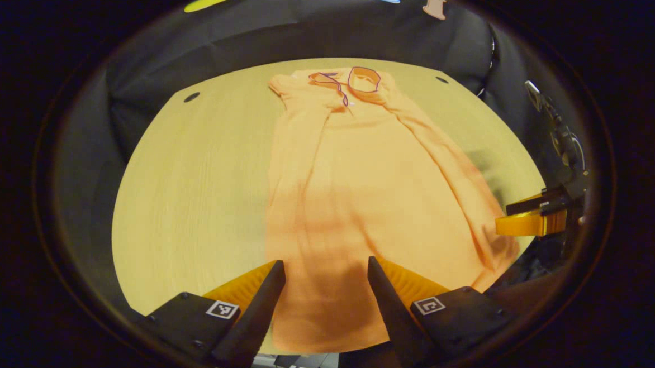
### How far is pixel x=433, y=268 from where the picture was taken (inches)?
Pixel x=433, y=268 has a depth from the camera of 5.7 inches.

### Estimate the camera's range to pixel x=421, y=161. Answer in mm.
Looking through the camera, pixel x=421, y=161 is about 225 millimeters away.

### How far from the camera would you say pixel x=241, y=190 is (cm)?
The camera is separated from pixel x=241, y=190 by 19.7 centimeters.

